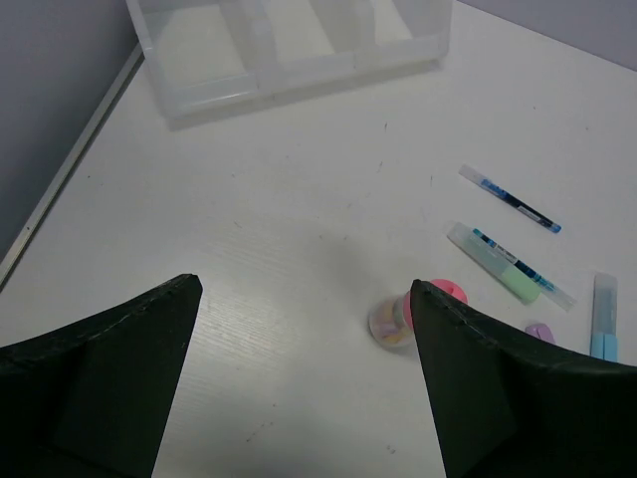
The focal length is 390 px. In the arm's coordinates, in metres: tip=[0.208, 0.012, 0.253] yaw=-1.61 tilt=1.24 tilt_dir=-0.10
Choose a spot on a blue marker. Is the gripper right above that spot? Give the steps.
Blue marker: at (470, 173)
Going straight down, the gripper lands at: (265, 347)
Offset right in the image ≈ 0.239 m
Offset up in the image ≈ 0.213 m
Image right, in the arm's axes = (cos(yaw), sin(yaw)) = (cos(-1.61), sin(-1.61)) = (-0.039, -0.999)
Image up, in the arm's axes = (-sin(yaw), cos(yaw)) = (0.999, -0.039)
Move = offset right · image right + offset up · image up = 0.239 · (-0.039, -0.999) + 0.213 · (0.999, -0.039) = (0.203, -0.247) m
Goal = tip + move = (0.208, 0.012) + (0.203, -0.247) = (0.411, -0.235) m
Distance to move = √(0.203² + (-0.247)²) = 0.320 m
Lined up (within 0.02 m)? 0.320 ≥ 0.02, so no
